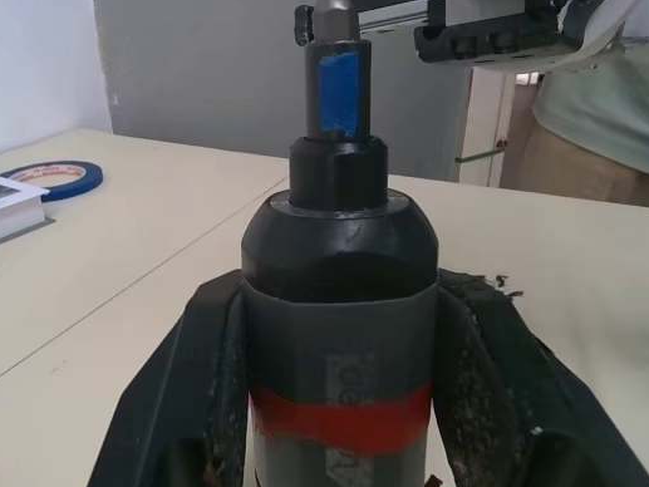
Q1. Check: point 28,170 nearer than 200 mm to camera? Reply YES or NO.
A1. NO.

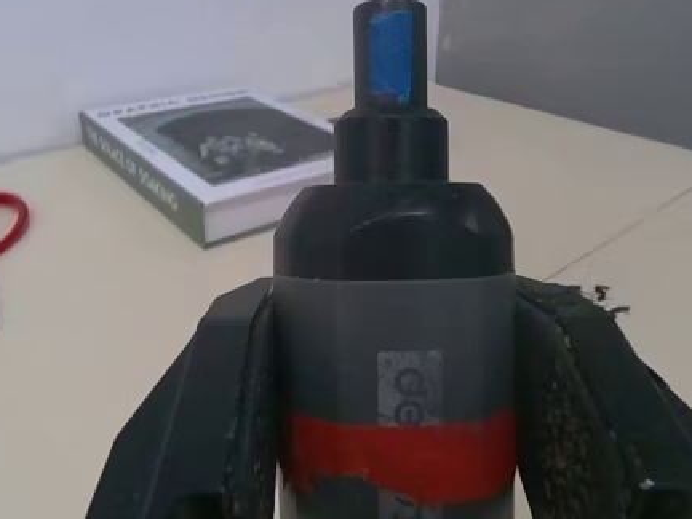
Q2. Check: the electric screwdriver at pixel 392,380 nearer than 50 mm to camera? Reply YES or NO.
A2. NO.

